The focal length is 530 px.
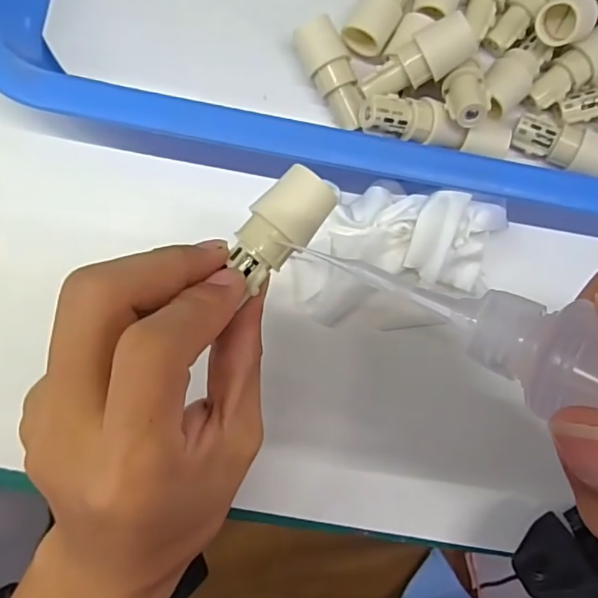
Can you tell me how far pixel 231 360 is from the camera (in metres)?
0.182

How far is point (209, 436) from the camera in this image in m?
0.171

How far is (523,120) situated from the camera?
261 mm

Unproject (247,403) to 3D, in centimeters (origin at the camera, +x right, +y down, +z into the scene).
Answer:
(-1.7, 3.6, 18.6)

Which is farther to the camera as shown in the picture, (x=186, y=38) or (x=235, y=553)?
(x=235, y=553)

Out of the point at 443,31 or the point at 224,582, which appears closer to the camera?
the point at 443,31

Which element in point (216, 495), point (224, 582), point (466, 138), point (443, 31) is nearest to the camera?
point (216, 495)

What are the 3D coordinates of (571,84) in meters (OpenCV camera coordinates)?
(0.139, -0.109, 0.259)

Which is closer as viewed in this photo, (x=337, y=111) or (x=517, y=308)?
(x=517, y=308)

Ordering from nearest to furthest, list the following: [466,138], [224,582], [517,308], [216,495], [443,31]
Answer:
1. [517,308]
2. [216,495]
3. [443,31]
4. [466,138]
5. [224,582]

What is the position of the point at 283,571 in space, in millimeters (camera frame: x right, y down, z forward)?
(-12, 221, 442)

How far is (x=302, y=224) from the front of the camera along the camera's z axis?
0.586 ft

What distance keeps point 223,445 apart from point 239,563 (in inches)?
12.53

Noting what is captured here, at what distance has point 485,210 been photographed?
0.245 meters

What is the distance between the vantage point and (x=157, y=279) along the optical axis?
0.156 metres

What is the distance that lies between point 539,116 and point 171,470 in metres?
0.241

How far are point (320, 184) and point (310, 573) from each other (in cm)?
37.1

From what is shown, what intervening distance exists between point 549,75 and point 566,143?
0.122 feet

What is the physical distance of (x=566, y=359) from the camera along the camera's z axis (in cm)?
11.2

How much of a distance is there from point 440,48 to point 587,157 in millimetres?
93

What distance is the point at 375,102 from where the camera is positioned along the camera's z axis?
0.779ft

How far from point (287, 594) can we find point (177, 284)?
0.364 metres

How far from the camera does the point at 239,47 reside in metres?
0.271
